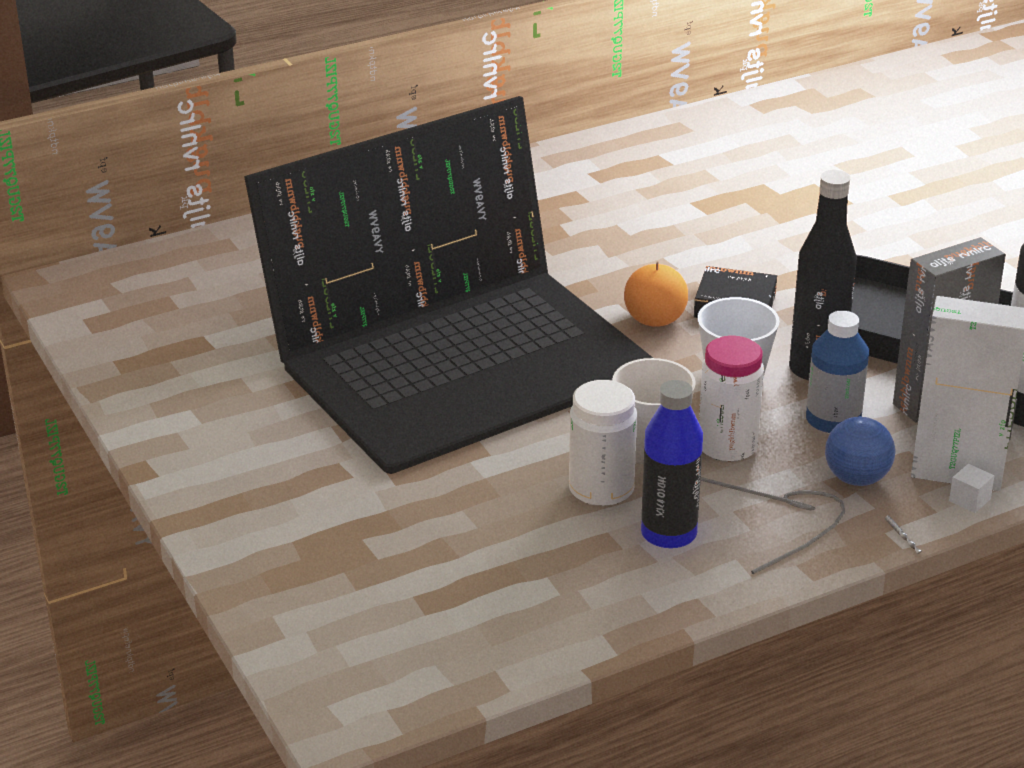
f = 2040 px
What is the distance between the camera and the spot at pixel (433, 358) (centimeters)?
=> Around 218 cm.
How far off is the jar near (602, 443) from the box near (968, 389) (centimeters)?
=> Around 36 cm.
what is distance of the spot at pixel (270, 447) to the camera
In centimeters, please.
=> Around 207 cm.
Please tell me the depth of the bottle near (837, 373) as seen from the camera. In centimeters, please.
=> Around 205 cm.
From this vantage point, how far off is the jar near (602, 443) (centimeters)?
=> Around 194 cm.
